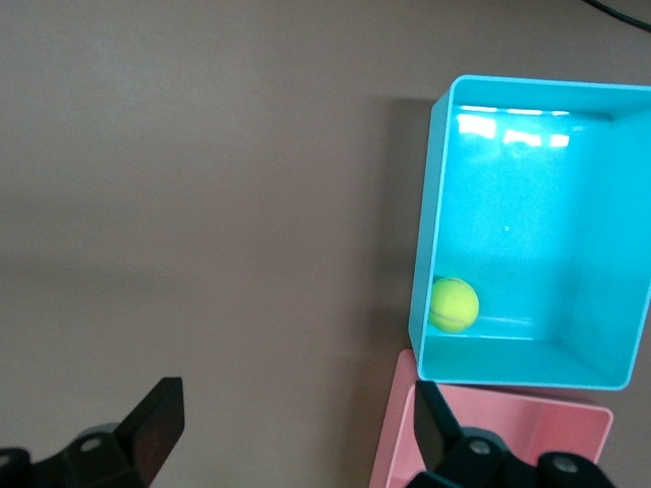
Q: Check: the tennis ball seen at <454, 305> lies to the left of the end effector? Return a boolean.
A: false
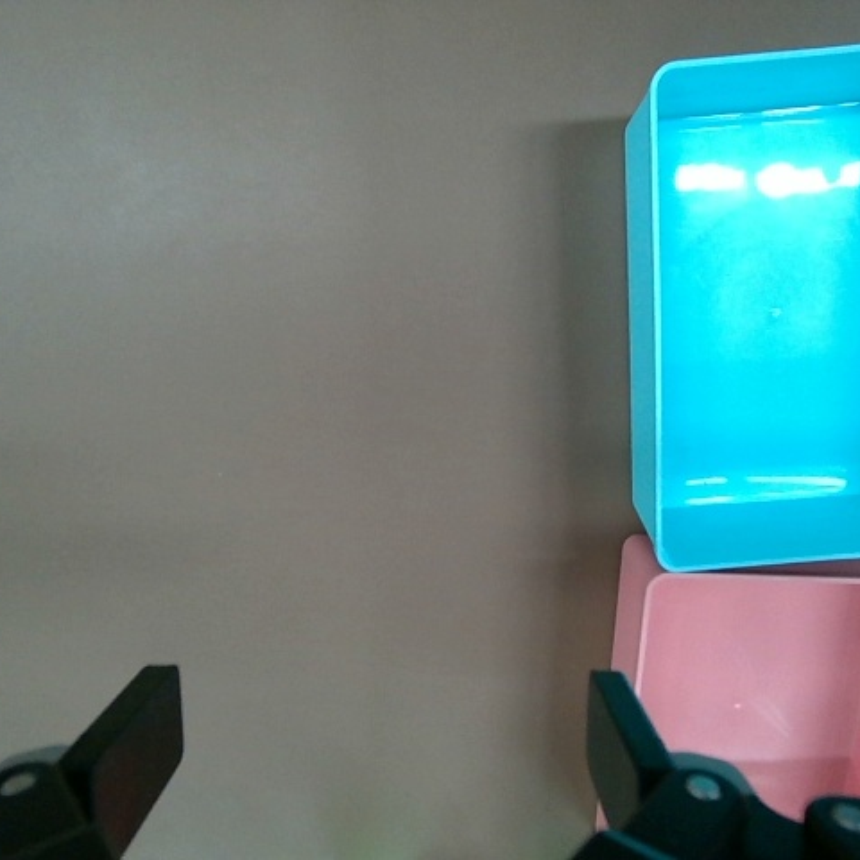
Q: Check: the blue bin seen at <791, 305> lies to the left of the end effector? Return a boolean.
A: false
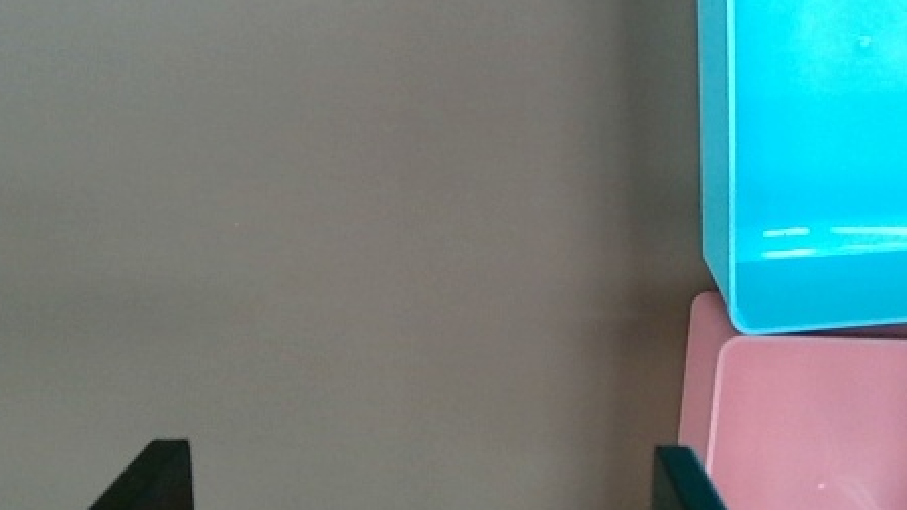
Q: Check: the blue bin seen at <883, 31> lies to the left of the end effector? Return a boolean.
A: false
